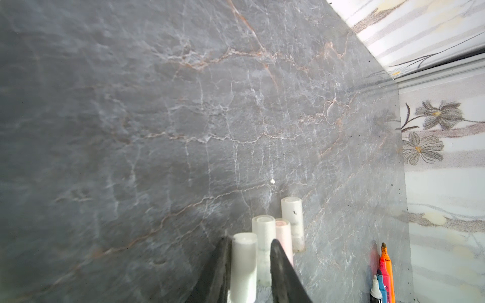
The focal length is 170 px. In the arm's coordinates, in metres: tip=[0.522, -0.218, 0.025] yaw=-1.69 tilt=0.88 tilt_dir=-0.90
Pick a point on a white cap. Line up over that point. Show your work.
White cap: at (244, 262)
Spot straight below the gripper: (246, 247)
Offset right in the image ≈ 0.000 m
Offset up in the image ≈ -0.007 m
Image right, in the arm's axes = (cos(yaw), sin(yaw)) = (cos(-1.69), sin(-1.69)) = (-0.119, -0.993)
Image up, in the arm's axes = (-sin(yaw), cos(yaw)) = (0.993, -0.119)
Move = offset right × image right + offset up × image up = 0.000 × (-0.119, -0.993) + (-0.007) × (0.993, -0.119) = (-0.007, 0.001) m
New position = tip + move = (0.522, -0.218) + (-0.007, 0.001) = (0.515, -0.217) m
Length of the move = √((-0.007)² + 0.001²) = 0.007 m
Lined up already (within 0.02 m)? 0.007 < 0.02, so yes
